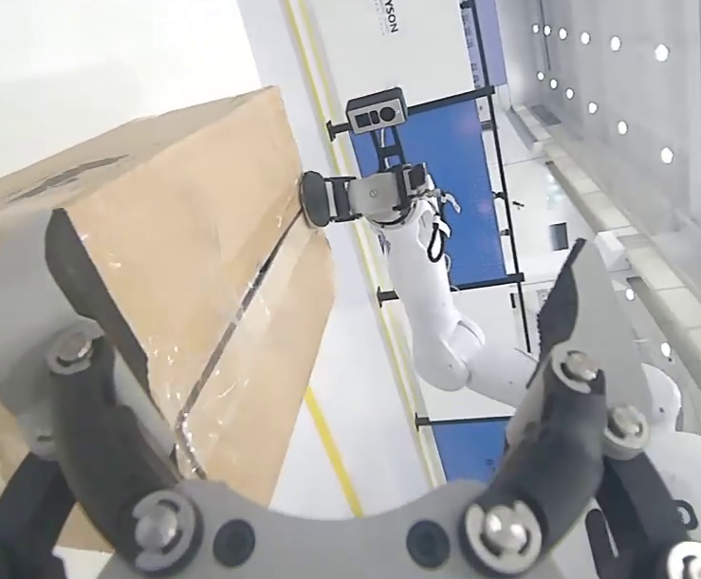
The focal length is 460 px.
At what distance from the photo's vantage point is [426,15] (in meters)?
2.602

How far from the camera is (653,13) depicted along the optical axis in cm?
464.2

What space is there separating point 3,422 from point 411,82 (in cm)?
303.0

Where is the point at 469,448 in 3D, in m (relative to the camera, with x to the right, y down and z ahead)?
(1.045, 1.391, 4.236)

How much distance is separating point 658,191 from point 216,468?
22.353 ft

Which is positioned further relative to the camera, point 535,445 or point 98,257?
point 98,257

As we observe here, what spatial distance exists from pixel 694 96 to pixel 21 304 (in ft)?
19.973

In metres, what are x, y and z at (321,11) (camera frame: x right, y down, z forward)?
(-0.189, -1.799, 2.725)

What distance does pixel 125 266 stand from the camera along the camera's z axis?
7.99 inches

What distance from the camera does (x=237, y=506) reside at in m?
0.065

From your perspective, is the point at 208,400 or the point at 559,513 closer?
the point at 559,513

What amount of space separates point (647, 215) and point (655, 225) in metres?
0.155

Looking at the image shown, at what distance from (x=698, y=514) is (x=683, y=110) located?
5819 millimetres

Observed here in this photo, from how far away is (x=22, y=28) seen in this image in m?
0.323

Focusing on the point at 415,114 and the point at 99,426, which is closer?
the point at 99,426

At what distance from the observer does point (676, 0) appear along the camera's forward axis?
426.0cm

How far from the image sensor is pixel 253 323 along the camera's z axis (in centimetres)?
32.0

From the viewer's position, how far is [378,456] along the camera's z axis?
128.57 inches

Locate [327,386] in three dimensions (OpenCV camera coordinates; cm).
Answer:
(-13.0, 54.4, 266.7)

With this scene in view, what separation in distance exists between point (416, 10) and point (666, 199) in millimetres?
4561

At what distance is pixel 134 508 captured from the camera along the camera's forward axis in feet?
0.212

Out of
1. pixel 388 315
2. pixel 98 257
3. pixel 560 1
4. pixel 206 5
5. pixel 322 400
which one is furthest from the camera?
pixel 560 1

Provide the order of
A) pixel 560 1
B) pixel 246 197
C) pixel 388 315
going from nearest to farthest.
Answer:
pixel 246 197, pixel 388 315, pixel 560 1
